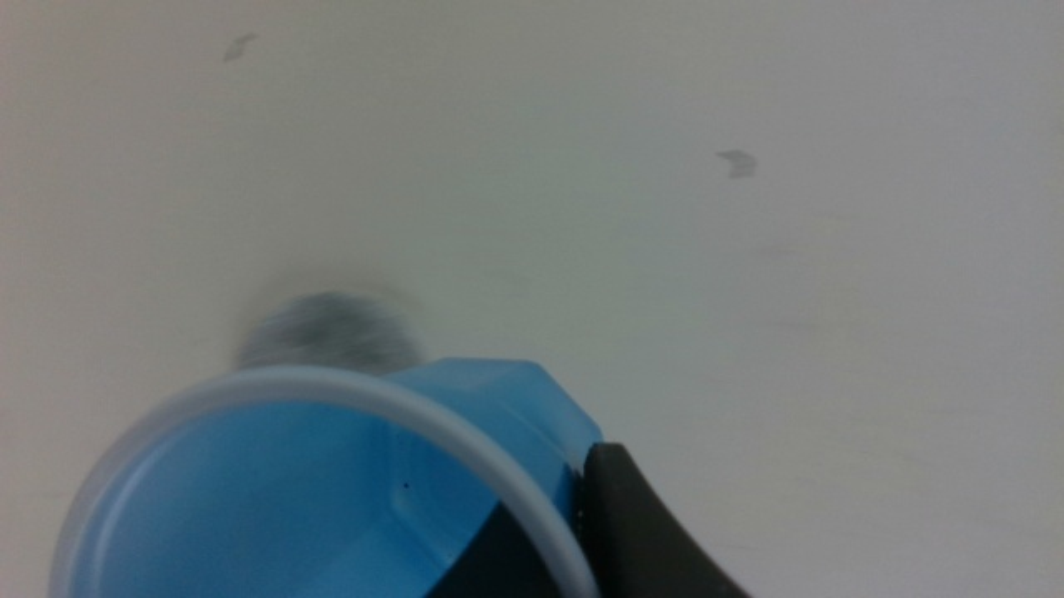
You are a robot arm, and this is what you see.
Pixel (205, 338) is 0.0 cm above the table.
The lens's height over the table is 30.6 cm.
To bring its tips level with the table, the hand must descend 18.5 cm.
